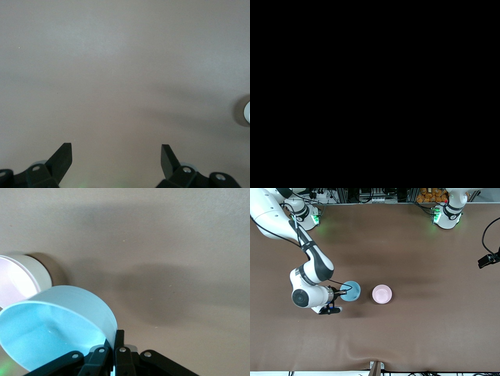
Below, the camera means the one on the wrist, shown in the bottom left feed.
Of the blue bowl @ (54, 325) and the white outer wall @ (33, 272), the lower depth value goes to the blue bowl.
Along the camera's viewing axis, point (108, 250) is 9 inches out.
Point (152, 328) sits 11 inches from the camera.
Measured in 3D, the distance from the white outer wall @ (33, 272) to the blue bowl @ (54, 325) is 5 inches.
Relative to the camera, point (161, 195) sits at a depth of 7 inches.
Looking at point (155, 219) and point (26, 331), the camera sits closer to point (26, 331).
Relative to the camera, point (201, 207) sits at a depth of 7 inches.
